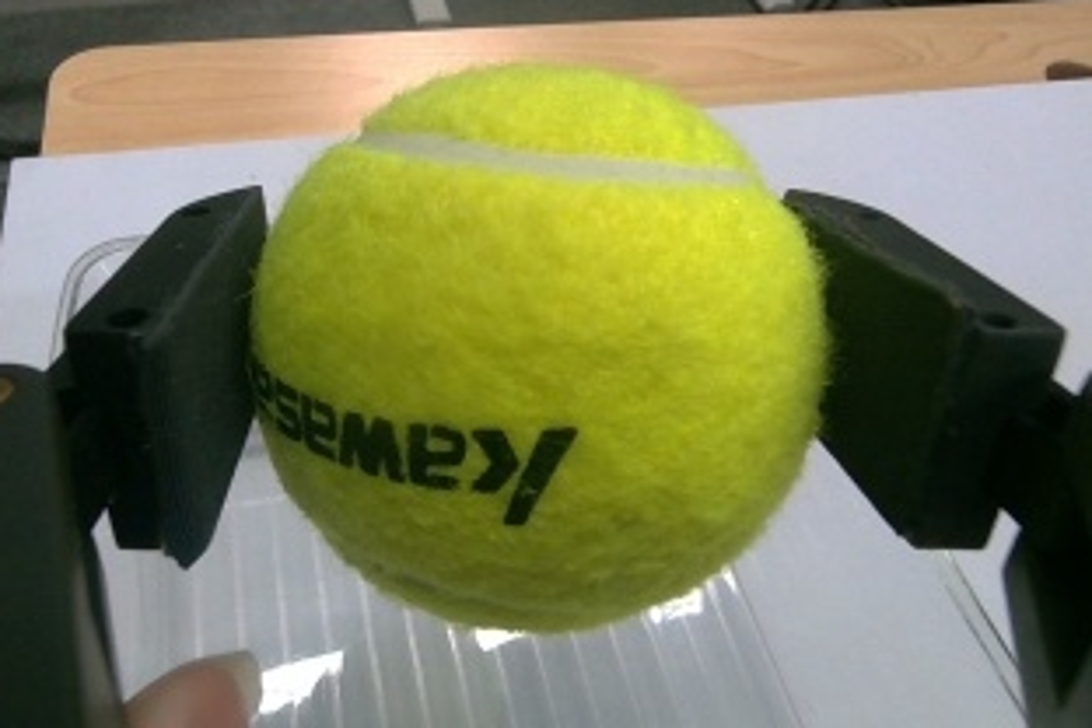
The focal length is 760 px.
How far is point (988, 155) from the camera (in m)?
0.345
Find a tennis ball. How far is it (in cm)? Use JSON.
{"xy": [540, 337], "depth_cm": 7.3}
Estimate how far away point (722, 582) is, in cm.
20.0
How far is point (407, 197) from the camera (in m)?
0.077
